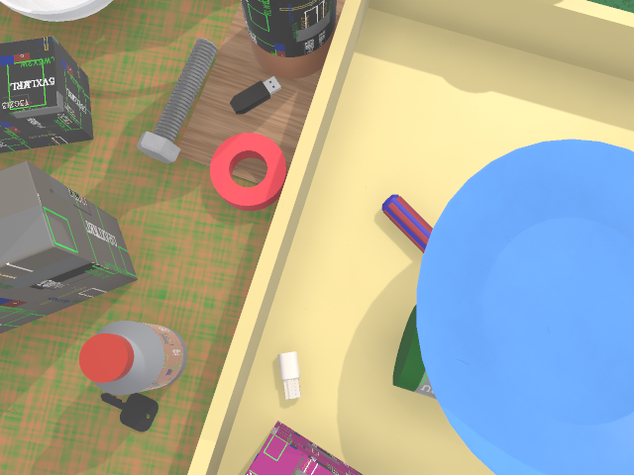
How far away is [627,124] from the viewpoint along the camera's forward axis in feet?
1.723

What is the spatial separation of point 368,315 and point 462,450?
0.420 feet

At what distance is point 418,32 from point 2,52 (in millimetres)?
344

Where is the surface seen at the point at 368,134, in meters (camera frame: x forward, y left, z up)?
(0.525, -0.044, 0.090)

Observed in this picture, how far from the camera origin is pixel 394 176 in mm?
518

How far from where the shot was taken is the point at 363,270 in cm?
50.3

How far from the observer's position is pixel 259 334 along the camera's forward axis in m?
0.470

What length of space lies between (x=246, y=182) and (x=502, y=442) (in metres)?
0.287

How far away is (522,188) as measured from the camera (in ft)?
1.430

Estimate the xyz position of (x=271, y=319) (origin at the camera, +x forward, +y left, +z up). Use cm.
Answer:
(49.6, 3.7, -6.7)

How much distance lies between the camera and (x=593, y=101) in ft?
1.736

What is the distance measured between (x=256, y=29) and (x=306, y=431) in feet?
1.047

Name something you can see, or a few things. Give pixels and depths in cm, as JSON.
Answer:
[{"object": "plug", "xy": [255, 95], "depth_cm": 52.4}]

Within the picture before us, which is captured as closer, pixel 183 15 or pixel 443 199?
pixel 443 199

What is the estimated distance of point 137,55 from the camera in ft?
1.789

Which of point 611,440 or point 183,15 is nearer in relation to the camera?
point 611,440

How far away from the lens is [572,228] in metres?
0.446

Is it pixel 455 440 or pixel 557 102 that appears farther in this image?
pixel 557 102
